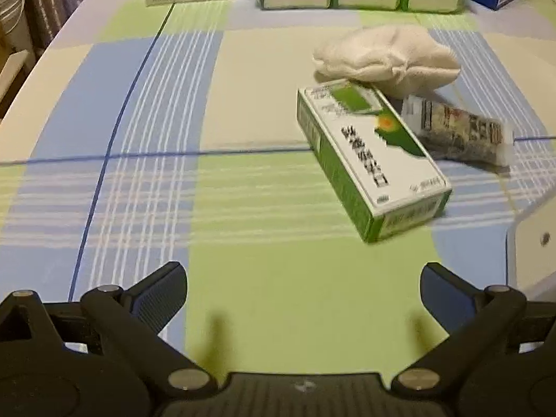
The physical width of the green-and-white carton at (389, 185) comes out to 6.1 cm.
